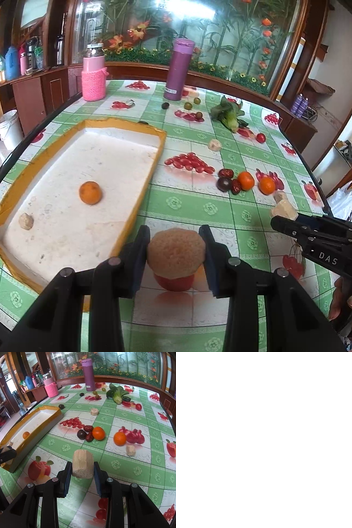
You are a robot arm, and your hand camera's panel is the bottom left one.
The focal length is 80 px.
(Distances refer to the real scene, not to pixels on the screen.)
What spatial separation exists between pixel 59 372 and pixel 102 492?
1684 millimetres

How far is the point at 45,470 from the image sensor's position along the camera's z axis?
18.1 centimetres

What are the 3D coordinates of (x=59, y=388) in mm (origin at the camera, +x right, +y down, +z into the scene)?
(-248, -472, 617)

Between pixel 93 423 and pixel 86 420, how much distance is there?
0.030m

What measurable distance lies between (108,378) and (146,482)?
1.242m

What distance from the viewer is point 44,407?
326 millimetres

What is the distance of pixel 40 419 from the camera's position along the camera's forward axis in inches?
12.99

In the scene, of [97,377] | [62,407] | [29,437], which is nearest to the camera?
[29,437]

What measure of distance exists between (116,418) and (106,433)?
80 millimetres

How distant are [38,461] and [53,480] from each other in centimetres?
16.4

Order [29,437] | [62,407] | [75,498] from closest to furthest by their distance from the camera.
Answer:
[75,498], [29,437], [62,407]

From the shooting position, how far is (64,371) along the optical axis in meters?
1.028

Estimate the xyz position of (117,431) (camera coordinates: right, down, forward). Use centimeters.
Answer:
(9.1, -2.7, 24.0)

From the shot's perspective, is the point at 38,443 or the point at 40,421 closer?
the point at 38,443

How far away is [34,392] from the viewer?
1.261 meters

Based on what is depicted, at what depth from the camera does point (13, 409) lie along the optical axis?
93.81 inches

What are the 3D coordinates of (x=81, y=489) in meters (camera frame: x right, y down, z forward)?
(-0.012, 0.102, 0.151)

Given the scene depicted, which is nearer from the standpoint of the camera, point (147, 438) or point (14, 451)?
point (14, 451)

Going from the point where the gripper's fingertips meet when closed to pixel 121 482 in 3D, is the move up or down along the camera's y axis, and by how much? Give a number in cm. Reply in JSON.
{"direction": "down", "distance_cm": 4.8}

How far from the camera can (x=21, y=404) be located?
9.883ft

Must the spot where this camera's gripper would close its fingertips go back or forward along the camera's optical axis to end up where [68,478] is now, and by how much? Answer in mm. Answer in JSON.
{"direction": "back", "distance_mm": 42}

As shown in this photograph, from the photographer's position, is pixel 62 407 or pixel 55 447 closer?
pixel 55 447

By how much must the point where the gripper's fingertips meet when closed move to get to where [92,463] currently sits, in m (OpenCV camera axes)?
(0.016, -0.008, -0.018)

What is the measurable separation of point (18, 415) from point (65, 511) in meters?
3.556

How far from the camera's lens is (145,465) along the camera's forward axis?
0.541 ft

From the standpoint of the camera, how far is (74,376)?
106.6 cm

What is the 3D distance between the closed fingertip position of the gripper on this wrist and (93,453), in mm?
78
